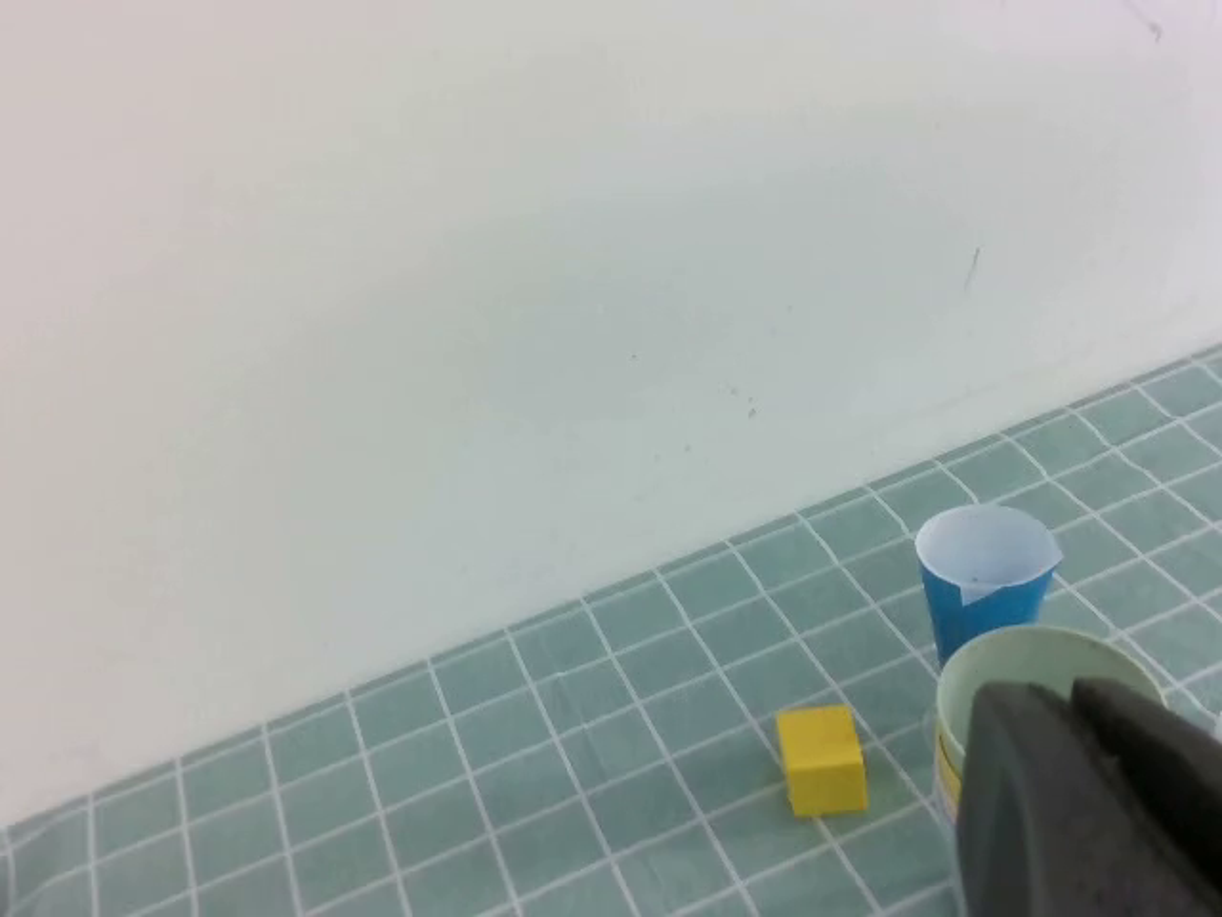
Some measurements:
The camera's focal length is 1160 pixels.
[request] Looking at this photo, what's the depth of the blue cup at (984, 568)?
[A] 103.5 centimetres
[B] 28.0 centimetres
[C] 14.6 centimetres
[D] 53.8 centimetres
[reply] D
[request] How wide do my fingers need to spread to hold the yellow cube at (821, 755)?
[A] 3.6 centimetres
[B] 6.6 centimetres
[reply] A
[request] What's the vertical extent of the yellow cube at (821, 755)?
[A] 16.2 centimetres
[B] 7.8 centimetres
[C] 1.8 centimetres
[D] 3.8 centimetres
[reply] D
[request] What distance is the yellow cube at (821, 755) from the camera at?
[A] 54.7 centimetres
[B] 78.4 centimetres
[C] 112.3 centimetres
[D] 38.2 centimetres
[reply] A
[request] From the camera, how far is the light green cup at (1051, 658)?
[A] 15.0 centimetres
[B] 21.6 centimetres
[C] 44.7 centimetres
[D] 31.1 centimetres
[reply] C
